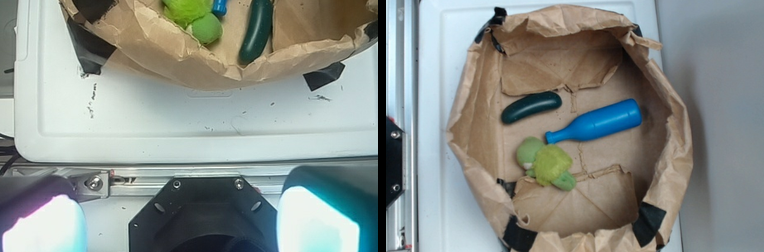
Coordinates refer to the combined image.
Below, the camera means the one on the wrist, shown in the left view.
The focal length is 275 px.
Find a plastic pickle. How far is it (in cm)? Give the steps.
Position in the image: (257, 28)
Edges: (247, 28), (271, 34)
Span in pixels = sqrt((271 - 247)^2 + (34 - 28)^2) = 25 px
Physical span: about 2.5 cm
Distance from the camera = focal length * physical span / span in pixels = 275 * 2.5 / 25 = 27.5 cm
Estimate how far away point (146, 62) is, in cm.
17.6
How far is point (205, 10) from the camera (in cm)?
24.9
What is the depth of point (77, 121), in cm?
27.8
